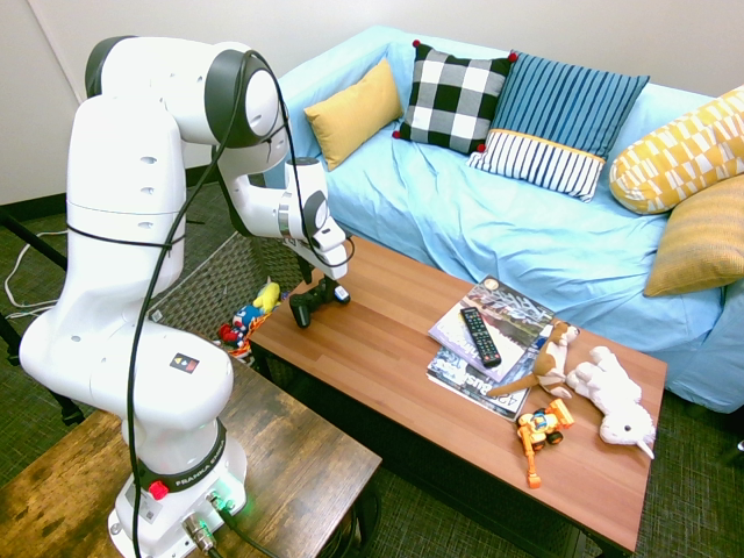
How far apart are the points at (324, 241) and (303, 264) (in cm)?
18.0
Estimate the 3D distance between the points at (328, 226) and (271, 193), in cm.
15.9
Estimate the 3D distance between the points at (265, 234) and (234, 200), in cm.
10.0
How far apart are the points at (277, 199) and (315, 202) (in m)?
0.074
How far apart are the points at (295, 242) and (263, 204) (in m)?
0.228
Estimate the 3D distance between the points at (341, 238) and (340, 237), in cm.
0.4
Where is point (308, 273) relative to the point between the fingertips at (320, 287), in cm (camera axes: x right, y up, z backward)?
-3.0, 3.5, -0.7
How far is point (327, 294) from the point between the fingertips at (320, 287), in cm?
5.0
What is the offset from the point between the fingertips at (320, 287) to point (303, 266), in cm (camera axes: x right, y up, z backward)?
-3.9, 5.2, 1.3
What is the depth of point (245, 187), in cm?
85.6
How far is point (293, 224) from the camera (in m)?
0.914
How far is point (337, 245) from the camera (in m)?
1.041
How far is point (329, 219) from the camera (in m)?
1.055
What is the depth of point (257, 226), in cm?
92.6
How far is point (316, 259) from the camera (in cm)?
109.2
